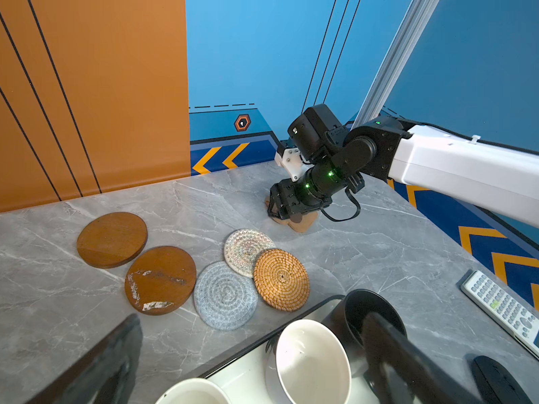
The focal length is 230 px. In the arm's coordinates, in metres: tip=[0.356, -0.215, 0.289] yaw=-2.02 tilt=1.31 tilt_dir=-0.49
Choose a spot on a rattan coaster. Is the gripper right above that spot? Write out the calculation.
Rattan coaster: at (280, 276)
Where the gripper would land: below the picture
Offset right in the picture ≈ 0.100 m
Offset up in the picture ≈ 0.180 m
Picture right, in the arm's axes = (cos(yaw), sin(yaw)) = (cos(-2.02), sin(-2.02)) = (-0.434, -0.901)
Picture up, in the arm's axes = (-sin(yaw), cos(yaw)) = (0.901, -0.434)
Move = offset right · picture right + offset up · picture up = 0.100 · (-0.434, -0.901) + 0.180 · (0.901, -0.434) = (0.119, -0.168) m
New position = tip + move = (0.356, -0.215) + (0.119, -0.168) = (0.475, -0.383) m
Distance to move = √(0.119² + (-0.168)²) = 0.206 m
Lined up (within 0.02 m)? 0.206 ≥ 0.02, so no
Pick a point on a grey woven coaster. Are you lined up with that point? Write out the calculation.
Grey woven coaster: at (224, 291)
Where the gripper would land: below the picture
Offset right in the picture ≈ 0.002 m
Offset up in the picture ≈ 0.151 m
Picture right, in the arm's axes = (cos(yaw), sin(yaw)) = (cos(-2.02), sin(-2.02)) = (-0.434, -0.901)
Picture up, in the arm's axes = (-sin(yaw), cos(yaw)) = (0.901, -0.434)
Move = offset right · picture right + offset up · picture up = 0.002 · (-0.434, -0.901) + 0.151 · (0.901, -0.434) = (0.135, -0.067) m
New position = tip + move = (0.356, -0.215) + (0.135, -0.067) = (0.491, -0.282) m
Distance to move = √(0.135² + (-0.067)²) = 0.151 m
Lined up (within 0.02 m)? 0.151 ≥ 0.02, so no
